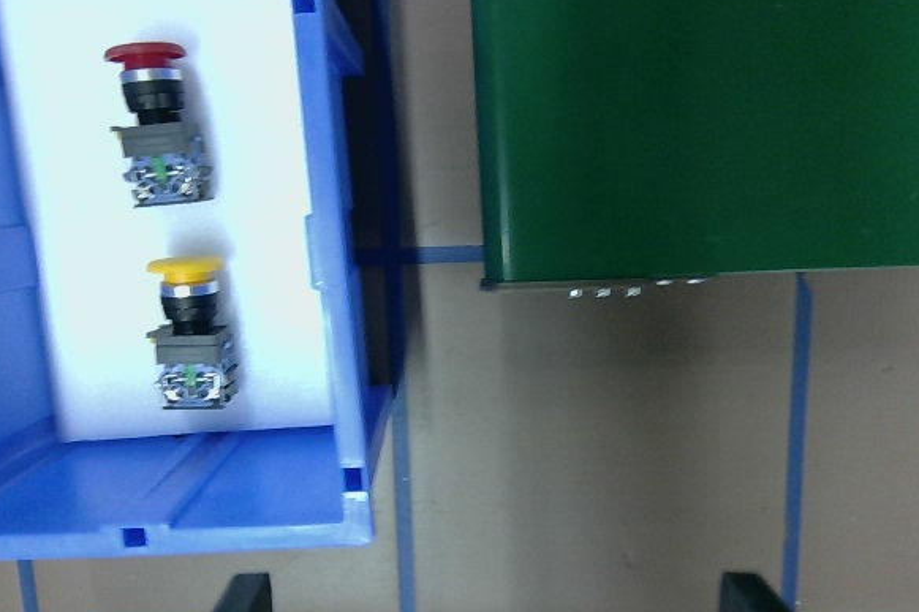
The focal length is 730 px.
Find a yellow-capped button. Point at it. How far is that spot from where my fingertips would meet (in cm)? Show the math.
Where the fingertips would meet: at (502, 587), depth ≈ 16.0 cm
Yellow-capped button: at (196, 269), depth ≈ 37.5 cm
Ahead = object depth − fingertip depth = 37.5 − 16.0 = 21.5 cm
Right of the fingertips ≈ -14.0 cm
Down from the fingertips ≈ -8.5 cm
Total distance = √(ahead² + right² + down²) = √(21.5² + (-14.0)² + (-8.5)²) = 27.0 cm
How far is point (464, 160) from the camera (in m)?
0.380
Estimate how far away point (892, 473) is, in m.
0.427
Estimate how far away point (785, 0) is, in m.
0.312
